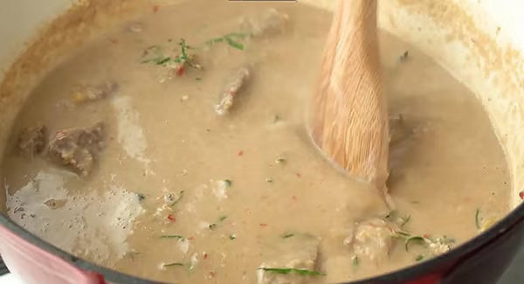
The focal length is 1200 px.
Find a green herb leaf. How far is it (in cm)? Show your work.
Location: (293, 272)
Edges: (258, 268), (325, 273)
Apparent size = √((325 - 258)² + (273 - 268)²) = 67 px
Physical size ≈ 2.9 cm
Distance from the camera = focal length · physical size / apparent size = 1200 · 2.9 / 67 = 51.9 cm
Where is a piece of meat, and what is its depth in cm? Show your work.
Location: (77, 148)
Edges: (50, 159), (103, 137)
Apparent size = √((103 - 50)² + (159 - 137)²) = 57 px
Physical size ≈ 2.9 cm
Distance from the camera = focal length · physical size / apparent size = 1200 · 2.9 / 57 = 61.1 cm
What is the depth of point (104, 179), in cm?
58.4
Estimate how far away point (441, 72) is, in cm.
65.9
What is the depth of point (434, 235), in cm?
56.2
